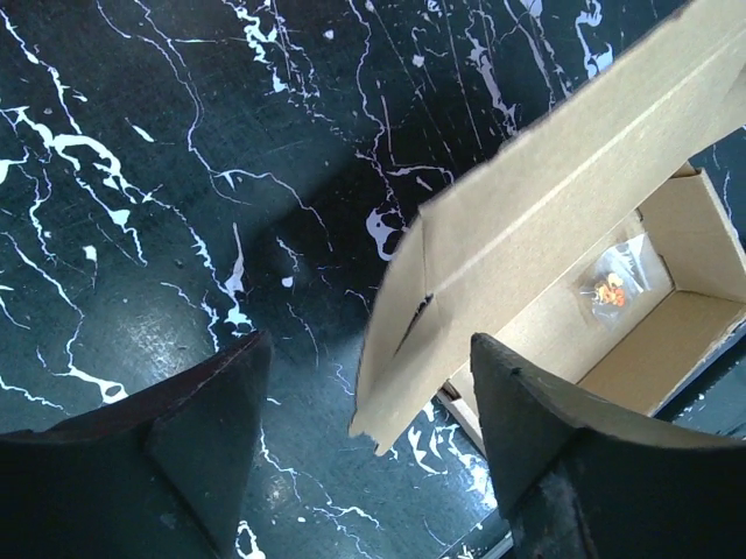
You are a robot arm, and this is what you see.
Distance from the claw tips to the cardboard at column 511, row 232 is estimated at 6.0 centimetres.
